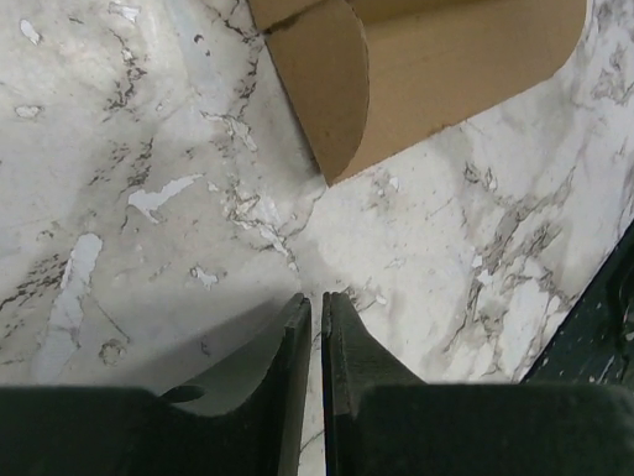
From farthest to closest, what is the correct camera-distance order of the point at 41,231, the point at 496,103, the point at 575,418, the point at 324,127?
the point at 496,103
the point at 324,127
the point at 41,231
the point at 575,418

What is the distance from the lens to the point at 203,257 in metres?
0.136

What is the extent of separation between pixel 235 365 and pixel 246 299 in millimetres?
57

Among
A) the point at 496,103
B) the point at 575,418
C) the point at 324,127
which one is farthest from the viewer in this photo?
the point at 496,103

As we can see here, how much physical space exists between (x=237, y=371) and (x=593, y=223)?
30.6cm

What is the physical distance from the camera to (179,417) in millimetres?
42

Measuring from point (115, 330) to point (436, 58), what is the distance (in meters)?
0.151

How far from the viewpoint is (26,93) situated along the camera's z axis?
0.107m

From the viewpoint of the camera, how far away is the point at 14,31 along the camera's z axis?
0.106 metres

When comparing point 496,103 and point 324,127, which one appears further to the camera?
point 496,103

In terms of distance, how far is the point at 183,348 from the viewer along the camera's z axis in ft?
0.438

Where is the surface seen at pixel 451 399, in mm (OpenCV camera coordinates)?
(9, 11, 33)

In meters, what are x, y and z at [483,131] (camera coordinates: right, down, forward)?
(0.078, -0.050, 0.223)

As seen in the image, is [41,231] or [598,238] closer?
[41,231]

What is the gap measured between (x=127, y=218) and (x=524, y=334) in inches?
8.62

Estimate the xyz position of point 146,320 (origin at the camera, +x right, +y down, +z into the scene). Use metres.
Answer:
(-0.044, 0.021, 0.127)

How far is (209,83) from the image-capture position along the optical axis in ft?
0.441

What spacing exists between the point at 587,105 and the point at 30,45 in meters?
0.305

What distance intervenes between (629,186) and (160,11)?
36.2 cm

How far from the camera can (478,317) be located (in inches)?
9.00

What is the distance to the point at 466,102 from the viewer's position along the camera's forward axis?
7.96 inches

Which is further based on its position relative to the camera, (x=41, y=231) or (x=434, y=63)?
(x=434, y=63)

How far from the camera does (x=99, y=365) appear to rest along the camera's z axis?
120 millimetres
